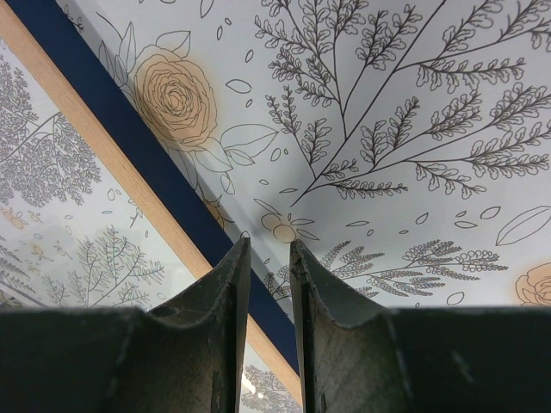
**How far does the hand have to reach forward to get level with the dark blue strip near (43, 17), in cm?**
About 6.0 cm along the axis.

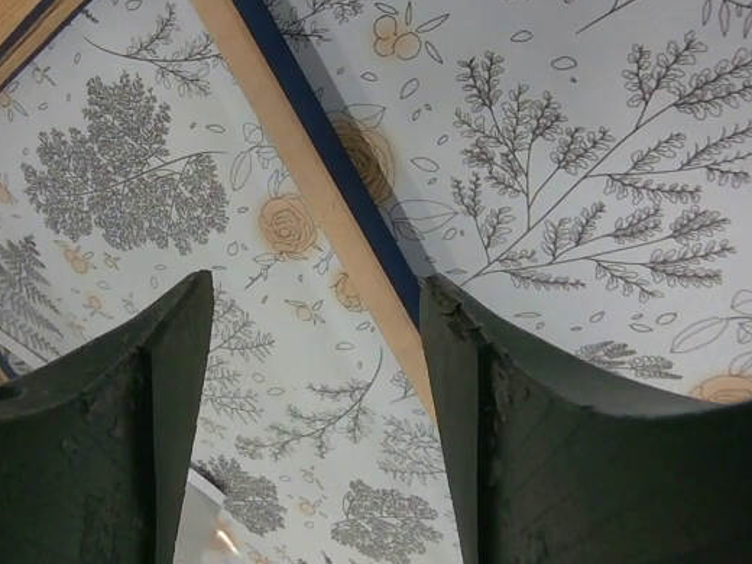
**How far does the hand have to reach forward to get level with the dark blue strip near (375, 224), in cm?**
About 5.4 cm along the axis.

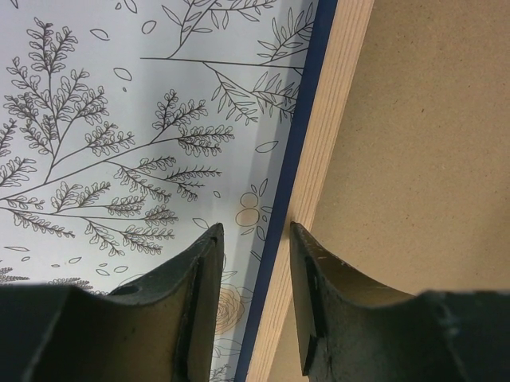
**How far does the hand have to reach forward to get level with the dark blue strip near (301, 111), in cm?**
About 3.7 cm along the axis.

